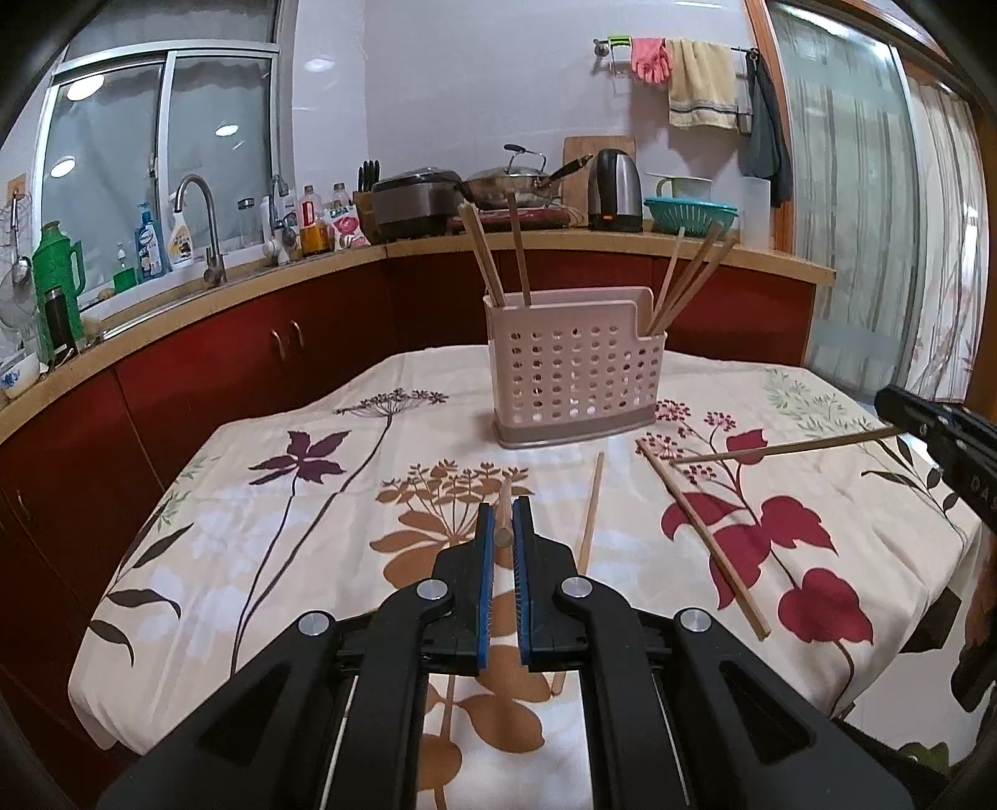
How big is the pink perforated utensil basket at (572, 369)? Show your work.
True span ~ 15.8 cm
Edges: (572, 288), (584, 438)
Apparent span = sqrt((584 - 572)**2 + (438 - 288)**2) = 150 px
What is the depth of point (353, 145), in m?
1.309
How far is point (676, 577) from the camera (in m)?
0.233
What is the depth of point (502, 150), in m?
1.192
